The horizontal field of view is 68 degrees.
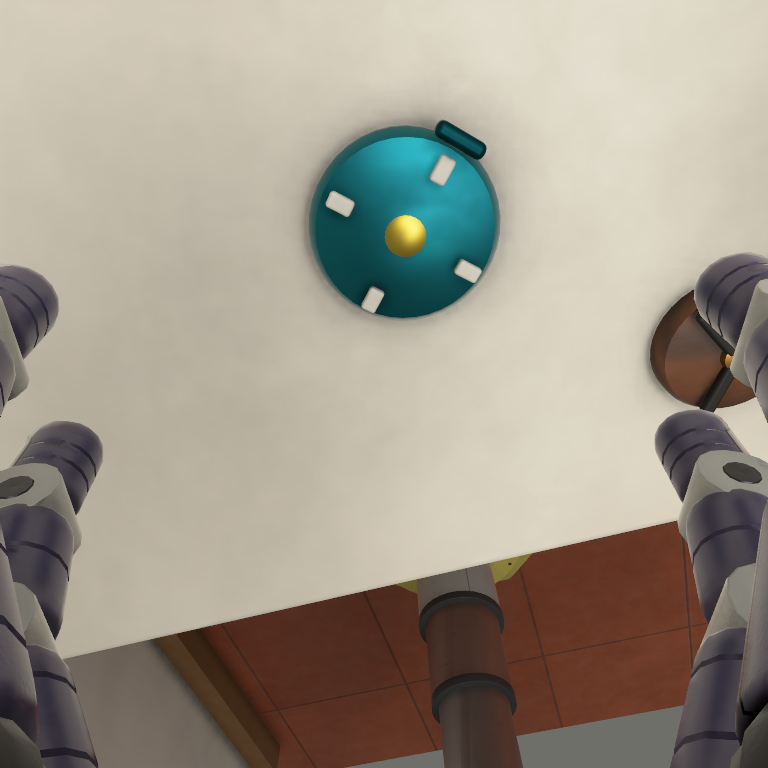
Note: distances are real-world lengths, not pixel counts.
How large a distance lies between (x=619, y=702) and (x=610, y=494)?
71.82 inches

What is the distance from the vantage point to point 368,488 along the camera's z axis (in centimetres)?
48.6

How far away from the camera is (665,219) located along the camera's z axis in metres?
0.38

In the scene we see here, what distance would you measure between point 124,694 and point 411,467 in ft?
4.57

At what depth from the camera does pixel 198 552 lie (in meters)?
0.52

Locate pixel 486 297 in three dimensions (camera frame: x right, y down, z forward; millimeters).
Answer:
(73, -62, 405)

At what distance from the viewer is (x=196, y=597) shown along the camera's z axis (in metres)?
0.55

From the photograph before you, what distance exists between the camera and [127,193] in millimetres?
369

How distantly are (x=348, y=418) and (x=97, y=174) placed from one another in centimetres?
24.0

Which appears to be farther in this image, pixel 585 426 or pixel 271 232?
pixel 585 426

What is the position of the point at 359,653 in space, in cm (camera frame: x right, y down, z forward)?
(-7.7, 84.3, 177.9)

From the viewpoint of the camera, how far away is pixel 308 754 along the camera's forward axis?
204.0cm

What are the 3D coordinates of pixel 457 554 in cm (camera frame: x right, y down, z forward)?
(6.8, 15.7, 52.3)

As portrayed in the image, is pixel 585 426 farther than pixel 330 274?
Yes

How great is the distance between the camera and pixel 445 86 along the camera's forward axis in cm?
34.1

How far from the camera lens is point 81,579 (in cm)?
53.3

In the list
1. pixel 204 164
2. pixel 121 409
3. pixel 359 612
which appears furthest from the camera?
pixel 359 612

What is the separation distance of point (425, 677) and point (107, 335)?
176.3 centimetres

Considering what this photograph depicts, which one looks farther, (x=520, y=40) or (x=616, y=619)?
(x=616, y=619)

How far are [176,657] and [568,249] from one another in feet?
5.56

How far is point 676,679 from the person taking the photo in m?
1.86

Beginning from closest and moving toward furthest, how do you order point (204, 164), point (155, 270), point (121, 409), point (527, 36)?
1. point (527, 36)
2. point (204, 164)
3. point (155, 270)
4. point (121, 409)

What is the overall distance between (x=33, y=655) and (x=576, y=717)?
7.372 feet
